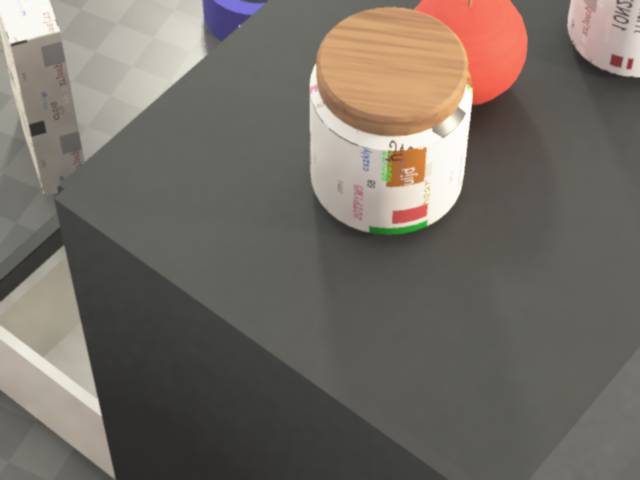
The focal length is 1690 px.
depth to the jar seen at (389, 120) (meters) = 0.83
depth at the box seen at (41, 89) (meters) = 1.30
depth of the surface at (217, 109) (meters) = 0.96
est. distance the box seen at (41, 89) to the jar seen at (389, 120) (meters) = 0.54
